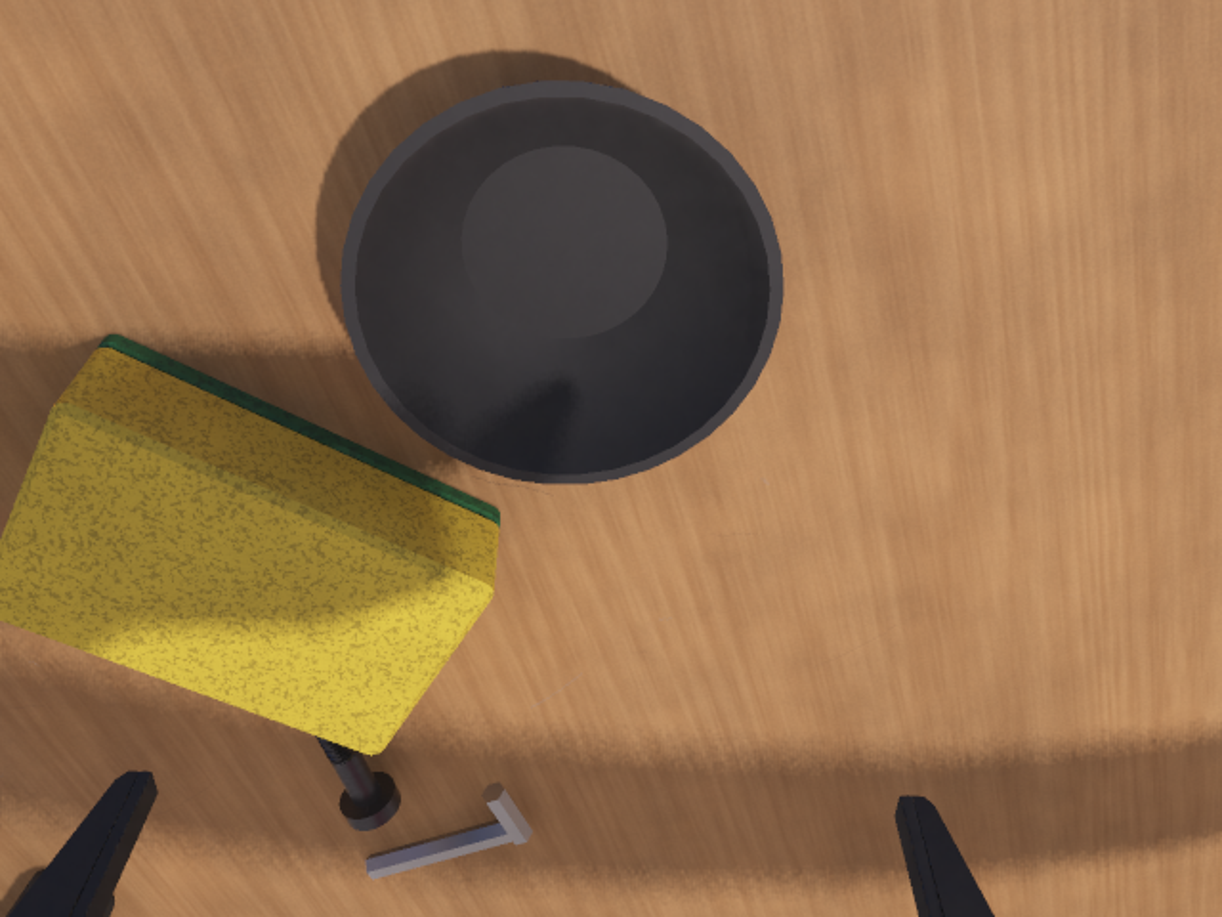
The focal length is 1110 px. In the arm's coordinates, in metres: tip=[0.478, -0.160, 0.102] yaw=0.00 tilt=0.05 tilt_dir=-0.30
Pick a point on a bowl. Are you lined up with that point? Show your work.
Bowl: pixel (562, 283)
Where the gripper would land: (547, 295)
Error right in the picture ≈ 0.003 m
Error up in the picture ≈ 0.004 m
Picture right, in the arm's axes = (cos(yaw), sin(yaw)) = (cos(0.00), sin(0.00)) = (1.000, 0.000)
Picture up, in the arm's axes = (-sin(yaw), cos(yaw)) = (0.000, 1.000)
Move = error right × picture right + error up × picture up = 0.003 × (1.000, 0.000) + 0.004 × (0.000, 1.000) = (0.003, 0.004) m
Goal = tip + move = (0.478, -0.160) + (0.003, 0.004) = (0.481, -0.156) m
Length of the move = √(0.003² + 0.004²) = 0.005 m
Lined up (within 0.02 m)? 0.005 < 0.02, so yes
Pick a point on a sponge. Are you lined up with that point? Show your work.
Sponge: pixel (241, 551)
Where the gripper would land: (547, 295)
Error right in the picture ≈ -0.075 m
Error up in the picture ≈ -0.054 m
Picture right, in the arm's axes = (cos(yaw), sin(yaw)) = (cos(0.00), sin(0.00)) = (1.000, 0.000)
Picture up, in the arm's axes = (-sin(yaw), cos(yaw)) = (0.000, 1.000)
Move = error right × picture right + error up × picture up = -0.075 × (1.000, 0.000) + (-0.054) × (0.000, 1.000) = (-0.075, -0.054) m
Goal = tip + move = (0.478, -0.160) + (-0.075, -0.054) = (0.403, -0.214) m
Length of the move = √((-0.075)² + (-0.054)²) = 0.092 m
Lined up (within 0.02 m)? 0.092 ≥ 0.02, so no
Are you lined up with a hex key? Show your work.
Hex key: pixel (459, 839)
Where the gripper would land: (547, 295)
Error right in the picture ≈ -0.032 m
Error up in the picture ≈ -0.206 m
Picture right, in the arm's axes = (cos(yaw), sin(yaw)) = (cos(0.00), sin(0.00)) = (1.000, 0.000)
Picture up, in the arm's axes = (-sin(yaw), cos(yaw)) = (0.000, 1.000)
Move = error right × picture right + error up × picture up = -0.032 × (1.000, 0.000) + (-0.206) × (0.000, 1.000) = (-0.032, -0.206) m
Goal = tip + move = (0.478, -0.160) + (-0.032, -0.206) = (0.446, -0.366) m
Length of the move = √((-0.032)² + (-0.206)²) = 0.208 m
Lined up (within 0.02 m)? 0.208 ≥ 0.02, so no
